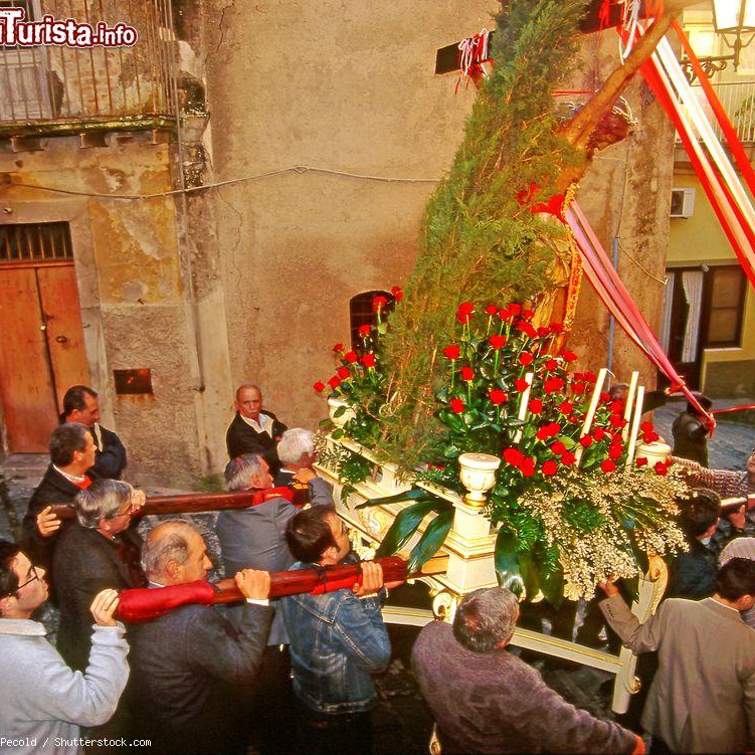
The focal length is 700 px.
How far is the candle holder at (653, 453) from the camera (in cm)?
360.5
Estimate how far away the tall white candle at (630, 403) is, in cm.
354.7
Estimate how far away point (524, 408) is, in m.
3.111
